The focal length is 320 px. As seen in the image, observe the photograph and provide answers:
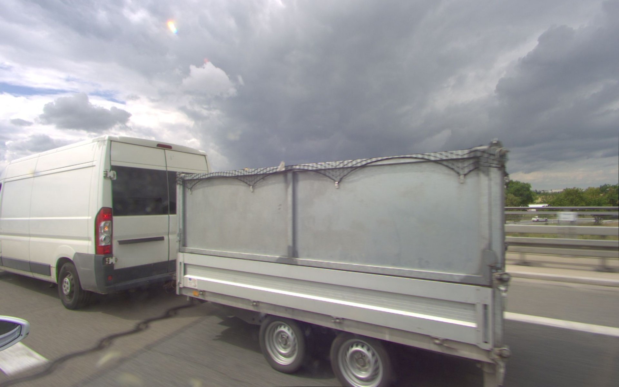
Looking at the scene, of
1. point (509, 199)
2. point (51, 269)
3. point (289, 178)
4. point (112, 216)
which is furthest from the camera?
point (51, 269)

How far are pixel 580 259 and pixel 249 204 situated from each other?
7.89 metres

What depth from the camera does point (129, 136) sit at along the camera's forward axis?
4.01 m

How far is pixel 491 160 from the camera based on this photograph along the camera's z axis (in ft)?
6.37

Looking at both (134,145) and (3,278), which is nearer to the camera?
(134,145)

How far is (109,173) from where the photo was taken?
13.4 ft

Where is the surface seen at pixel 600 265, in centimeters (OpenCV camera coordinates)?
(606, 132, 659)

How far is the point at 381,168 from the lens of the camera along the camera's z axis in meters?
2.25

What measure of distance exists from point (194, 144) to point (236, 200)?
2205 mm

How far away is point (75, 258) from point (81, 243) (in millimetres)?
249

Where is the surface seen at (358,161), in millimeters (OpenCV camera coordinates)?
(365, -276, 2396)

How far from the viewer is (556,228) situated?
68.9 inches

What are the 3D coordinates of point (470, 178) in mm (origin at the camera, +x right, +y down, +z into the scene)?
(1002, -126, 1978)

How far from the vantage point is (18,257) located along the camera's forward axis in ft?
18.4

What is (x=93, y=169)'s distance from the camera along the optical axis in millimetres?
4313

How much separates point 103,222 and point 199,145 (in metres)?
1.65

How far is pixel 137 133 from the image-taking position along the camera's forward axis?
4025 mm

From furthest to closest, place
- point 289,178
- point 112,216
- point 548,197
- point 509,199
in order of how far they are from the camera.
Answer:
point 112,216 → point 289,178 → point 509,199 → point 548,197

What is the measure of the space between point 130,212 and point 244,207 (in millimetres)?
1525

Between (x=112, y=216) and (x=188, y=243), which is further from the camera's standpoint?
(x=188, y=243)

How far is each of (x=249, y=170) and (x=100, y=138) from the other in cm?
280

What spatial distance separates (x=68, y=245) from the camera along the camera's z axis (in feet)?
14.9

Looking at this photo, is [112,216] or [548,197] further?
[112,216]
